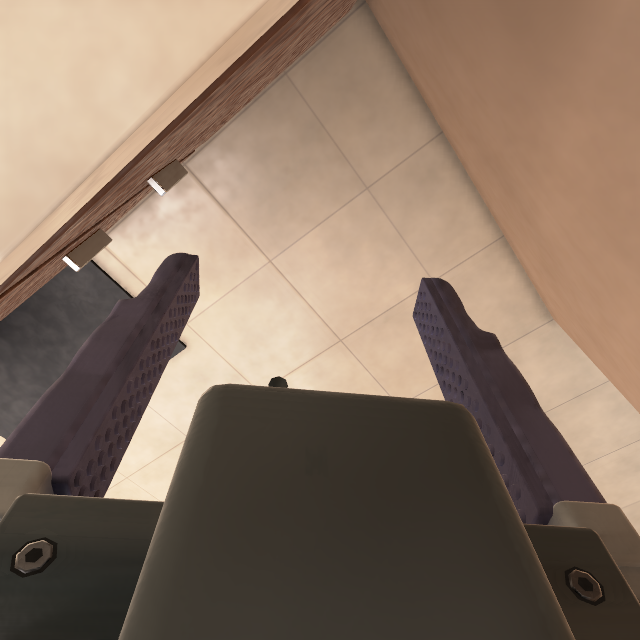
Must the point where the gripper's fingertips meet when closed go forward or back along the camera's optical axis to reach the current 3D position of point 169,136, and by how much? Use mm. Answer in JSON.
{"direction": "forward", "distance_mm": 115}

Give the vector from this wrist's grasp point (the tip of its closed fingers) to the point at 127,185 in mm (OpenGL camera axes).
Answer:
(-150, 95, -193)

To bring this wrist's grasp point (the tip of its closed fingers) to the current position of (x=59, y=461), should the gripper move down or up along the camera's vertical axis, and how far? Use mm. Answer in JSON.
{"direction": "down", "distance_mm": 37}

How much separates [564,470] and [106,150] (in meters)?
0.158

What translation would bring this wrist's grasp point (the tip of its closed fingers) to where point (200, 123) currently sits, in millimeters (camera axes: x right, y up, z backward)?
(-99, 156, -221)

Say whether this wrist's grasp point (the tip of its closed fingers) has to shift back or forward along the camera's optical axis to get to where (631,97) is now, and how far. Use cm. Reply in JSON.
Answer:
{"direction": "forward", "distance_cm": 9.9}

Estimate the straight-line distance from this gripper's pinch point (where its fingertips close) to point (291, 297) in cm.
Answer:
103.3

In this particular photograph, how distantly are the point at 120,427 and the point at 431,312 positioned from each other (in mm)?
100

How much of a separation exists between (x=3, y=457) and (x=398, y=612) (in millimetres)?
74

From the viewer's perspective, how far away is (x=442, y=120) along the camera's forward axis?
0.911 meters

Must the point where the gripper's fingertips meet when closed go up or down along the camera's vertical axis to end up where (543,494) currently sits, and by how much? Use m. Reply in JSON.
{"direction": "down", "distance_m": 0.045}

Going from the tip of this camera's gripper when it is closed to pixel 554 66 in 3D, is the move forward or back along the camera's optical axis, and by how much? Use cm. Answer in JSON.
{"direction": "forward", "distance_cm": 16.3}

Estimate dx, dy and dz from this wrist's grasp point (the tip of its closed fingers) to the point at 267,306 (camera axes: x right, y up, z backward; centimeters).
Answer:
(-13.7, 2.4, -104.2)

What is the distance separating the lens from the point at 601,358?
0.917 meters

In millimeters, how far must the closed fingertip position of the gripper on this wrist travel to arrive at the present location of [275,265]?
997

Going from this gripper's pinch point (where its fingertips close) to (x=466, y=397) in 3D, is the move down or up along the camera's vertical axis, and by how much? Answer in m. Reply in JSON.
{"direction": "down", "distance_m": 0.032}

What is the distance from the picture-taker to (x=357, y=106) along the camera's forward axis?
3.181 ft

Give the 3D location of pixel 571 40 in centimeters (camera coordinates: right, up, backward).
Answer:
(16.0, 17.8, -28.9)

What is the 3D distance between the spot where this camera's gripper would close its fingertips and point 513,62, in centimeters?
35.7

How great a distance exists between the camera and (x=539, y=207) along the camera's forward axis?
0.626 metres
